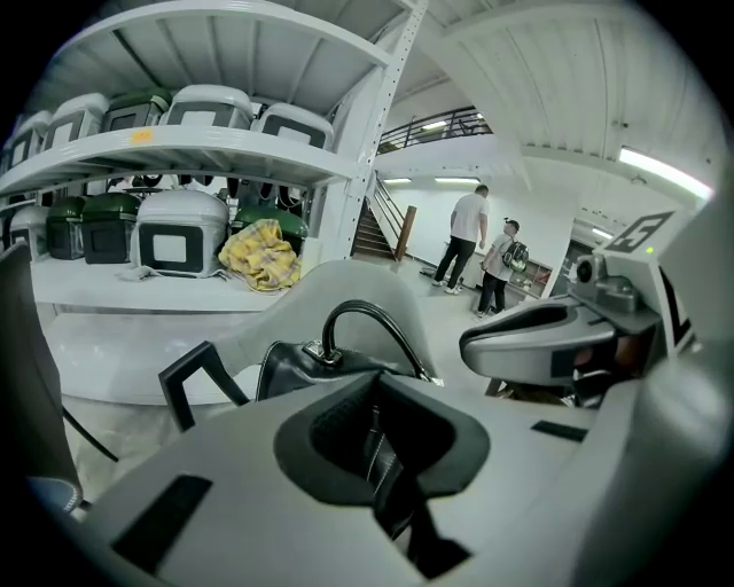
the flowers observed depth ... Not in the image.
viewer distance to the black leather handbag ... 0.17 m.
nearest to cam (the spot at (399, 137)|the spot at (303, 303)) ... The spot at (303, 303).
